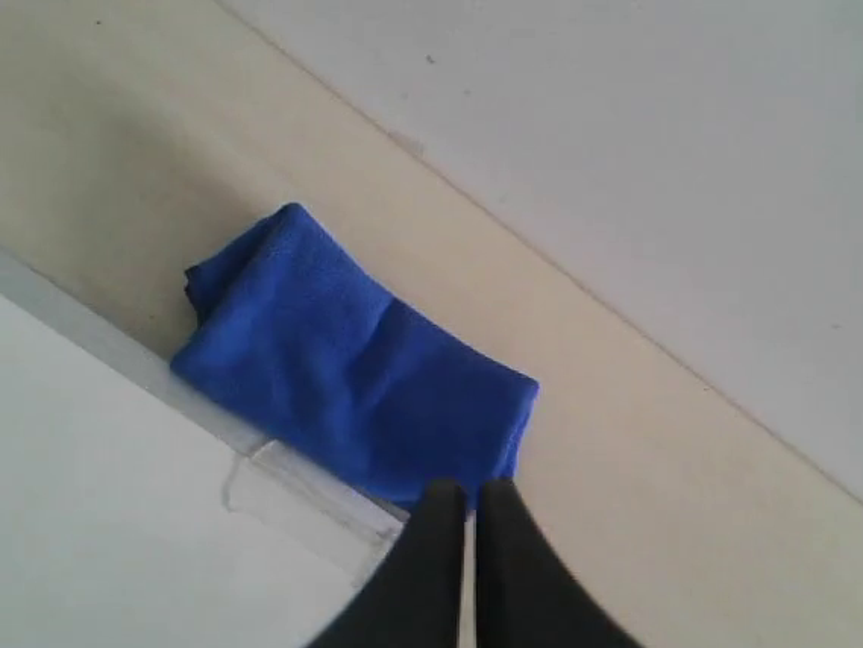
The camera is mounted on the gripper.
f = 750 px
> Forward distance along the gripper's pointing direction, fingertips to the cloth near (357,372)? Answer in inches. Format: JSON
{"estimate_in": 7.6}
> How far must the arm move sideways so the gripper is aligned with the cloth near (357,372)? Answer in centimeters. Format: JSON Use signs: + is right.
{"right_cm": -5.1}
